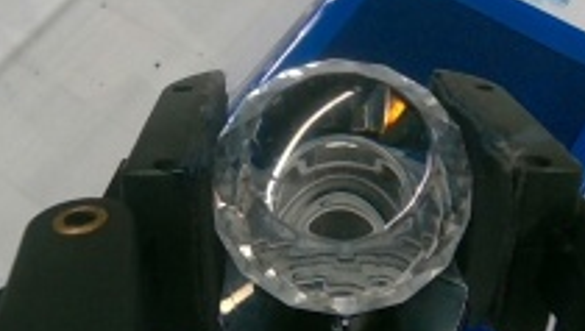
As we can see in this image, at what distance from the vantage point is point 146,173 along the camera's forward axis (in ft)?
0.258

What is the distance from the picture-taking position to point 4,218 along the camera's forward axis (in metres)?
0.163

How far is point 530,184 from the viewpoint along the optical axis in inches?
3.05

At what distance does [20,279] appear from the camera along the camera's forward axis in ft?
0.218

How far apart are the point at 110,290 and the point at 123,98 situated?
0.119 metres

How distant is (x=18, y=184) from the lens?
0.546 feet

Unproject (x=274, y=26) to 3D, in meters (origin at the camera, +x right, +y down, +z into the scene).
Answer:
(-0.005, -0.042, 0.183)

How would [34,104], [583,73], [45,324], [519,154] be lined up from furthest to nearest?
[34,104] > [583,73] > [519,154] > [45,324]

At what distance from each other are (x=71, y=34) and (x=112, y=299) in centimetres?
14.2

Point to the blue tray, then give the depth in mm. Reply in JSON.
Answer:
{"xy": [486, 40], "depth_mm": 160}

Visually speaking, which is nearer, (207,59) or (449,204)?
(449,204)

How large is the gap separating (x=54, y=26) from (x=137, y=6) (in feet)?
0.087

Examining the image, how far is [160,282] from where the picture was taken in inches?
3.32

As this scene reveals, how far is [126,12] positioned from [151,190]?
12.5 cm

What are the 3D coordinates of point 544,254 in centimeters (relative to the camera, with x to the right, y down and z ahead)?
(3.4, 1.2, 8.2)

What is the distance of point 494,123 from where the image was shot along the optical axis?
0.090 meters

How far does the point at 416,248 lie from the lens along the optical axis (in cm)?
8.9
